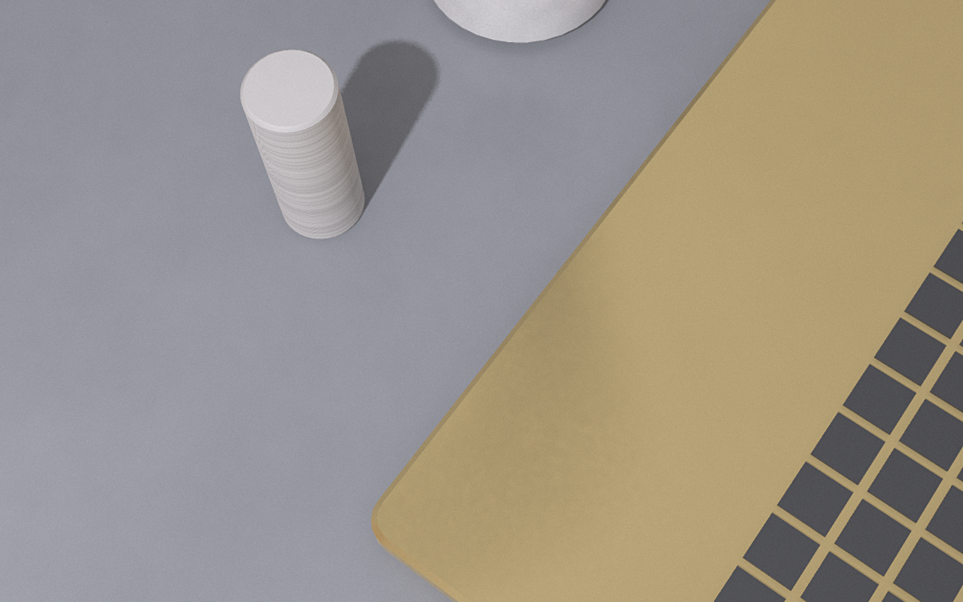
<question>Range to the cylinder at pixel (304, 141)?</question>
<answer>13.7 inches</answer>
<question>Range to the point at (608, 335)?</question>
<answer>14.8 inches</answer>
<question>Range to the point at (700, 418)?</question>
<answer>14.4 inches</answer>
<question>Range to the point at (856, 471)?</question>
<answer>14.0 inches</answer>
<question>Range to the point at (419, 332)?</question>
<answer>15.4 inches</answer>
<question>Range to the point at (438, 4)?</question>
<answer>17.2 inches</answer>
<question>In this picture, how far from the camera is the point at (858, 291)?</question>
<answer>15.0 inches</answer>
